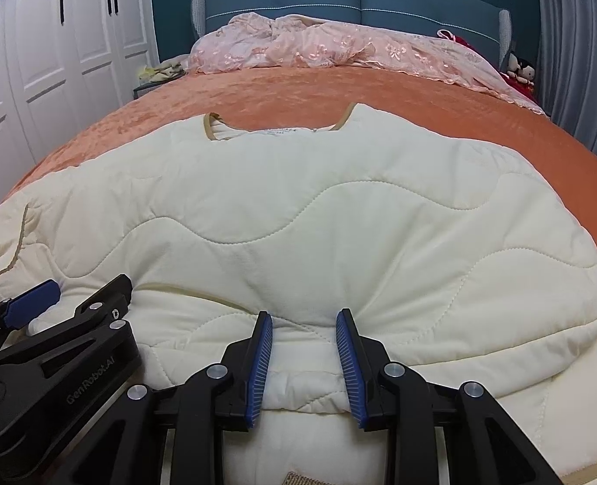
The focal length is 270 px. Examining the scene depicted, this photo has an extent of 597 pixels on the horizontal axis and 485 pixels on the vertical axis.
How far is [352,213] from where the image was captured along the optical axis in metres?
0.138

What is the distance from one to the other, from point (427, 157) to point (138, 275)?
194mm

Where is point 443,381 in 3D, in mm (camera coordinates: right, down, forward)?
(54, 51, 80)

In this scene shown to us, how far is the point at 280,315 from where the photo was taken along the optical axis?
0.119m

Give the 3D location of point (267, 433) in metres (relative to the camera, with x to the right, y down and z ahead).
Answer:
(-0.010, 0.062, 0.072)

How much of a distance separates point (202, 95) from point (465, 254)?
2.229ft

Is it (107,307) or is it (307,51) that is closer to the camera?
(107,307)

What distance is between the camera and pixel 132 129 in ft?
1.385

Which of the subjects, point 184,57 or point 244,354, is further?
point 184,57

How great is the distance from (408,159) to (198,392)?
16.8cm

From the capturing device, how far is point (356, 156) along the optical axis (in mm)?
162

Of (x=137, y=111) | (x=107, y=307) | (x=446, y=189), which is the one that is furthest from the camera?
(x=137, y=111)

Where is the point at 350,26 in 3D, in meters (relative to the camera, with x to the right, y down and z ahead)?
(0.228, -0.991, 0.917)

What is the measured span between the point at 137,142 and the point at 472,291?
13.62 inches

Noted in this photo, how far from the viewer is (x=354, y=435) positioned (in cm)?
7.0

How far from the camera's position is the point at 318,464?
0.063 m

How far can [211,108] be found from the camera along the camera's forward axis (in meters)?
0.447

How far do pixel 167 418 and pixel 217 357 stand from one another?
42mm

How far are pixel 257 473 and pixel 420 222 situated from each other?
0.133 m

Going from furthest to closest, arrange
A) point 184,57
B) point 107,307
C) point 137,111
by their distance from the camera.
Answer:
1. point 184,57
2. point 137,111
3. point 107,307

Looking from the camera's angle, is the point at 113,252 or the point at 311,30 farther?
the point at 311,30

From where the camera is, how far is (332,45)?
0.883m

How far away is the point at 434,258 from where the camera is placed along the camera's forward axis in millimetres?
117
